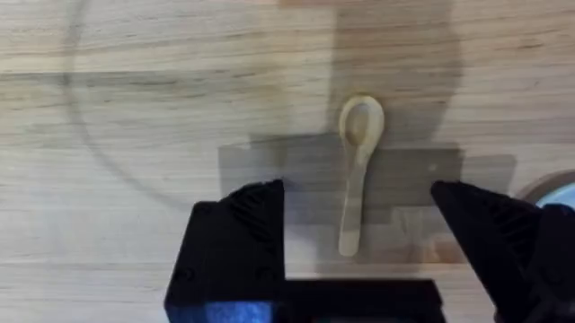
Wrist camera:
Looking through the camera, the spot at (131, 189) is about 21 centimeters away.
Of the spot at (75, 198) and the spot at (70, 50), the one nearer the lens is the spot at (70, 50).
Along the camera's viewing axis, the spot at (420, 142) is 20 centimeters out.
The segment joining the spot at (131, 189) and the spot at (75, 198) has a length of 4 centimeters.
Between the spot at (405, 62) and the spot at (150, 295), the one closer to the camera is the spot at (405, 62).
